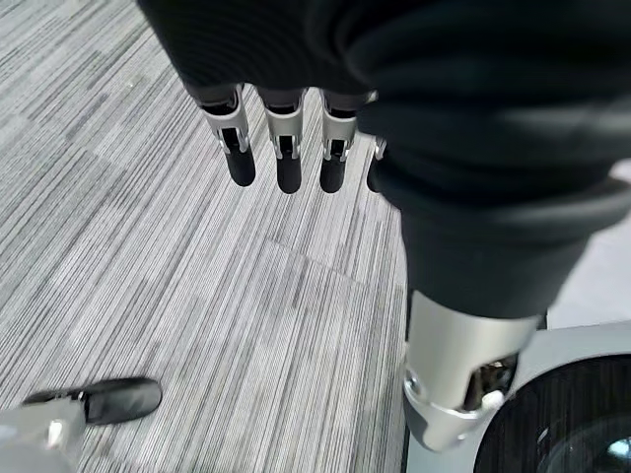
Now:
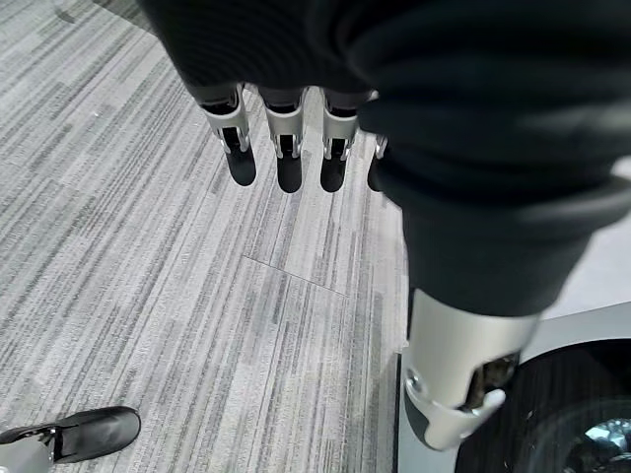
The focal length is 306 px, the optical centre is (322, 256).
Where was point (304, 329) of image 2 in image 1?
[322, 316]
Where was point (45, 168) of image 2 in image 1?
[81, 138]
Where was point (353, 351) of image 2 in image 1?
[370, 342]
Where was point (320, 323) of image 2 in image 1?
[339, 312]
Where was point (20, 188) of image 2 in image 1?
[57, 156]
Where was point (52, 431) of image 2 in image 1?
[80, 395]
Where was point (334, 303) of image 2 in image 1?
[354, 292]
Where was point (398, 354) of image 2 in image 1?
hidden
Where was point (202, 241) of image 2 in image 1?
[228, 221]
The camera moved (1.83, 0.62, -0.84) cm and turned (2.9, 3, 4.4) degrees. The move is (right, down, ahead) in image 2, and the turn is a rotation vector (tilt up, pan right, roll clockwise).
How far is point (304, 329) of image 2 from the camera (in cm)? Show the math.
Same point in image 1: (322, 316)
Lens distortion: small
Without the rotation = (322, 316) rotated by (-2.9, -3, -4.4) degrees = (311, 333)
Shift in x = 311 - 304 = 7 px, too small to triangulate
Depth: about 69.0 cm
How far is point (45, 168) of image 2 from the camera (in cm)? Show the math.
Same point in image 1: (81, 138)
Lens distortion: small
Without the rotation = (81, 138) rotated by (-2.9, -3, -4.4) degrees = (50, 170)
Shift in x = 50 - 45 = 5 px, too small to triangulate
Depth: about 58.4 cm
